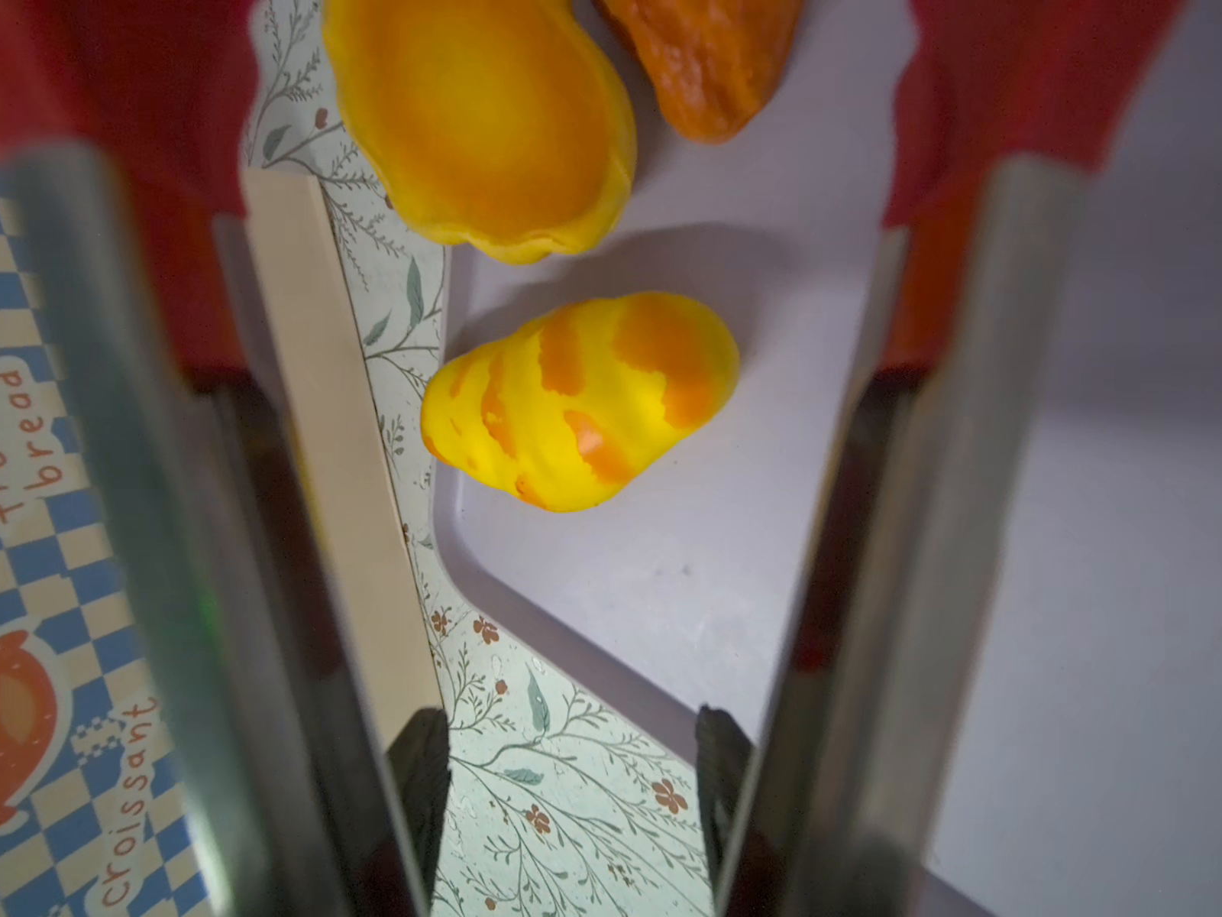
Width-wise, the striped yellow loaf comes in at 5.5 centimeters.
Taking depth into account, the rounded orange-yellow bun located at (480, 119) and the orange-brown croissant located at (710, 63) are 5.8 centimeters apart.
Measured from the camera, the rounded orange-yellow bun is 13.3 centimeters away.
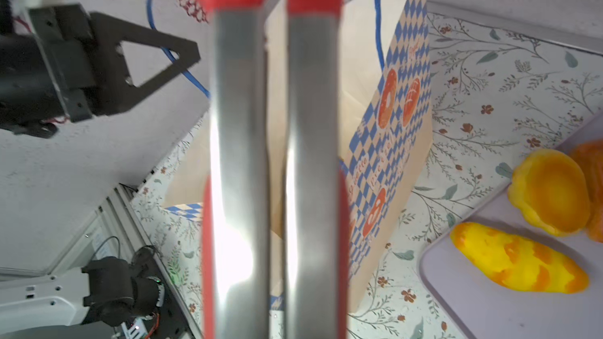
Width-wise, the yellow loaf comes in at 5.8 centimeters.
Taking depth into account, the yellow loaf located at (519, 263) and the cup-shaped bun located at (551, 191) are 8.7 centimeters apart.
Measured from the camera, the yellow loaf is 30.7 centimeters away.
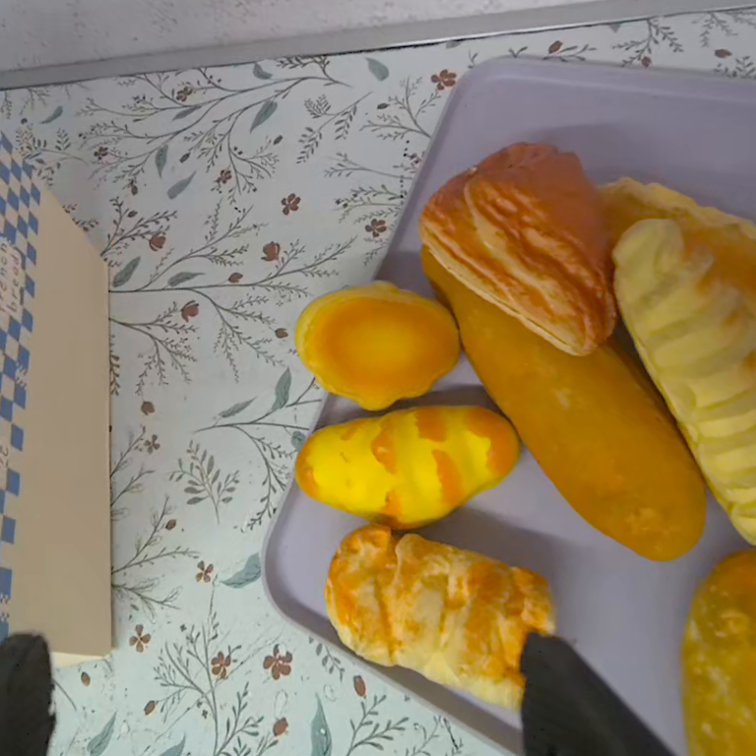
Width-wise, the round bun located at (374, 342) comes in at 8.6 centimeters.
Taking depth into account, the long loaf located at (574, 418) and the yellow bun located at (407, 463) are 8.7 centimeters apart.
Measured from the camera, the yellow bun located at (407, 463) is 35.2 centimeters away.
